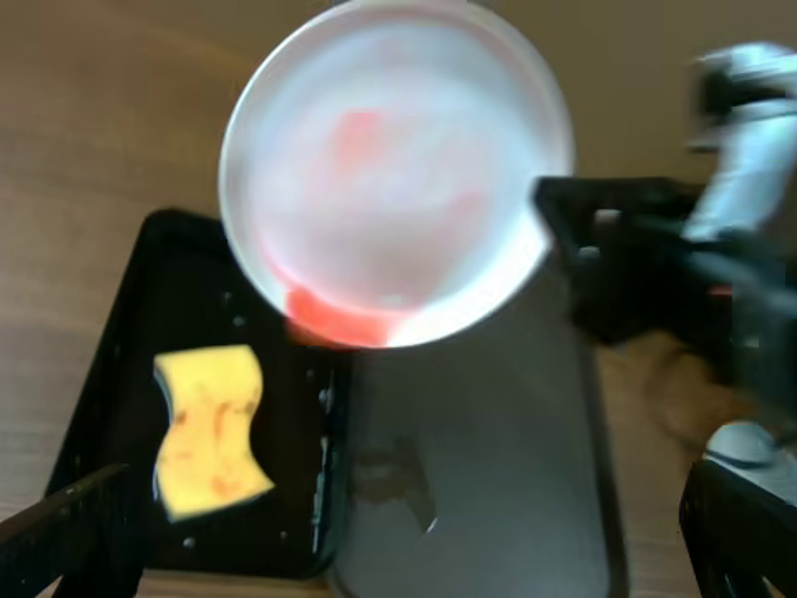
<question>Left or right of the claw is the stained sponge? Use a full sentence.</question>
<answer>In this image, the stained sponge sits on the gripper's left.</answer>
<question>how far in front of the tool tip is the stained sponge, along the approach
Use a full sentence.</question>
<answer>Looking down the gripper's axis, the fingertips are behind the stained sponge by 231 millimeters.</answer>
